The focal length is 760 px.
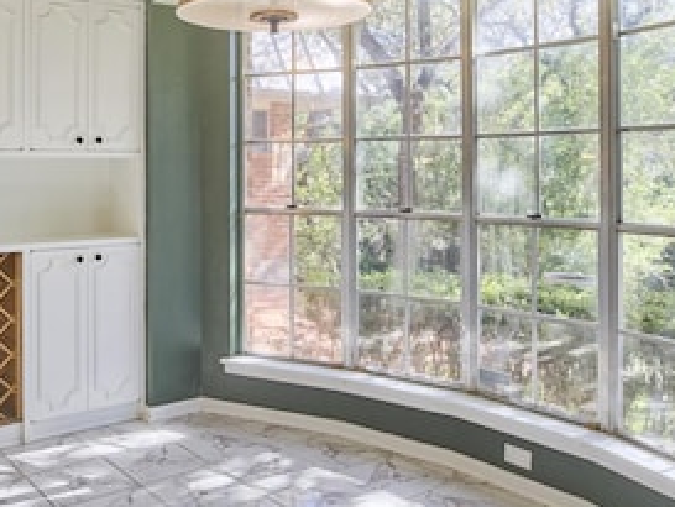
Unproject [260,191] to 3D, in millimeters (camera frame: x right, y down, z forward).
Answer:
(-422, -336, 4005)

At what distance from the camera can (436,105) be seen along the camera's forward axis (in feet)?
11.5

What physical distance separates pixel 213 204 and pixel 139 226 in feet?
1.38

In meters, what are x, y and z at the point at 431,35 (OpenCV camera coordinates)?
(0.42, -1.01, 3.48)

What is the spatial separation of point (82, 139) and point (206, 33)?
2.96 ft

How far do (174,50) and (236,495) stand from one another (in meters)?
2.27

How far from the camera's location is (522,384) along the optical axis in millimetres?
3369

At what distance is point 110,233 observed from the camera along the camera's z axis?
411 centimetres

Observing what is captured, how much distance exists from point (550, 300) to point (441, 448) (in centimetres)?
83

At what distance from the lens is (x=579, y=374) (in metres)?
3.19

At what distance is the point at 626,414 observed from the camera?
306 centimetres

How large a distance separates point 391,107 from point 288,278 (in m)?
1.04

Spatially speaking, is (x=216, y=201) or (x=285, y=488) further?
(x=216, y=201)

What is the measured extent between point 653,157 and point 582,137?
0.28 meters

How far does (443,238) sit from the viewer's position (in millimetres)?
3535

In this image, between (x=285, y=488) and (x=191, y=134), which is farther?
(x=191, y=134)

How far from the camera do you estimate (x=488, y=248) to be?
342cm

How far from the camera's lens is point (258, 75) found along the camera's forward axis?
391 centimetres

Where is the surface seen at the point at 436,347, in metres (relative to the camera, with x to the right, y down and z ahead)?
(0.42, 0.41, 3.62)

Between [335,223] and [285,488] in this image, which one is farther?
[335,223]

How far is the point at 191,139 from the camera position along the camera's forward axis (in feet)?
13.3
